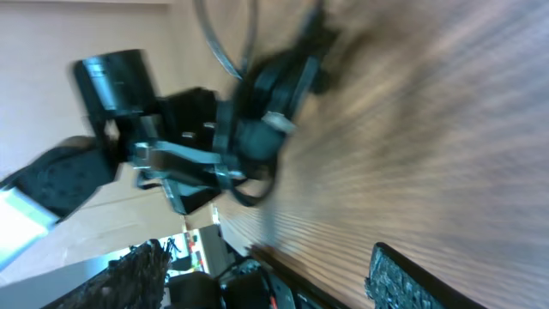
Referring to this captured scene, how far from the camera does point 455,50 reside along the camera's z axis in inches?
5.19

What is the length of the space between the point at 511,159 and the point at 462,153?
2.1 centimetres

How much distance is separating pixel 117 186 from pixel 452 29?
0.94 m

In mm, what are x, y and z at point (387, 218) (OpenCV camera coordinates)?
(82, 46, 197)

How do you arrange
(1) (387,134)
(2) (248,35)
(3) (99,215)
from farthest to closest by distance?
1. (3) (99,215)
2. (2) (248,35)
3. (1) (387,134)

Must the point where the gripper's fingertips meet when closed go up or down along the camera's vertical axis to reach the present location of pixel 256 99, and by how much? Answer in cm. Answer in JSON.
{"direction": "up", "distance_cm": 6.6}

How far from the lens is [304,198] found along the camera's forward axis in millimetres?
310

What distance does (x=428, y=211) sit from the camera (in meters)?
0.17

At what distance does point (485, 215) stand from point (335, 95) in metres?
0.13

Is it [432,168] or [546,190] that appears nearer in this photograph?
[546,190]

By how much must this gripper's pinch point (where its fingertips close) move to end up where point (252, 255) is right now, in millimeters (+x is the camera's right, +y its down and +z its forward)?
(-34, 145, 395)

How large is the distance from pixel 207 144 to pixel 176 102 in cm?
4.6

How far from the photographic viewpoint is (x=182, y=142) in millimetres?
212

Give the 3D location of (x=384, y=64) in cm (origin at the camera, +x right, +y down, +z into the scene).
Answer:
(7.0, -5.5, 17.2)

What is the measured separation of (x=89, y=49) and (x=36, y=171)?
825mm

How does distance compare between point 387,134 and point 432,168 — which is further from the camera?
point 387,134

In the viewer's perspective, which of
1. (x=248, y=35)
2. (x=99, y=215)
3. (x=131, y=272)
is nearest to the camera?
(x=131, y=272)

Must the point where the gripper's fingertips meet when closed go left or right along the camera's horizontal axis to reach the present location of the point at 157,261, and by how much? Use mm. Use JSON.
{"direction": "left", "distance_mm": 34}

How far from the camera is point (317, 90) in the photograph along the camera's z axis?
0.802 feet

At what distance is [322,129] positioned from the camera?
24.9 cm

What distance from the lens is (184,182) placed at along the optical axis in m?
0.20

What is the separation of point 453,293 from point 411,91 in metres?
0.12

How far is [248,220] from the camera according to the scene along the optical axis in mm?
559

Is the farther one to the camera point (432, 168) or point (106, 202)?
point (106, 202)

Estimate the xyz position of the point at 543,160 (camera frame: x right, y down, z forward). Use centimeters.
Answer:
(10.8, 0.3, 11.0)

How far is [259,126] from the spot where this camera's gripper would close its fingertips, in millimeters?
82

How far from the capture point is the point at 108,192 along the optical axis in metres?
0.85
